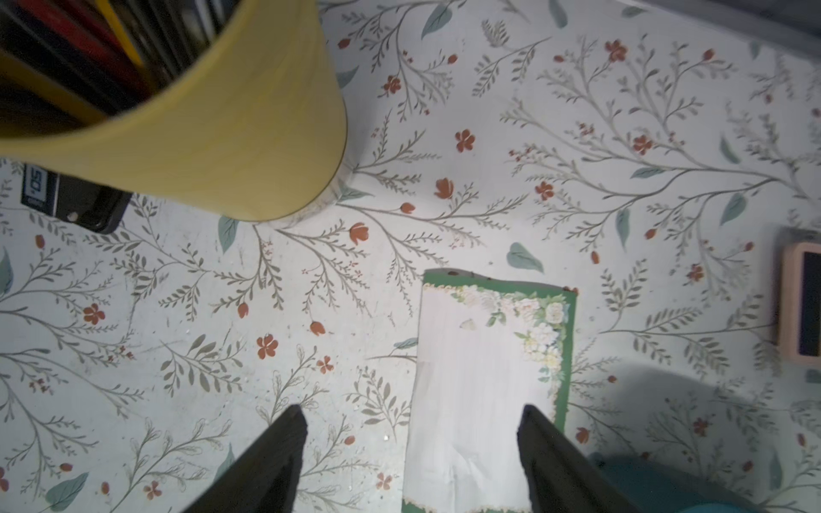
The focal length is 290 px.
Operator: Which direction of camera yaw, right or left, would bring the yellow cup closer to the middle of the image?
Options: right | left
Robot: left
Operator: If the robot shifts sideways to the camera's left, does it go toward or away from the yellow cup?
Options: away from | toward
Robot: toward
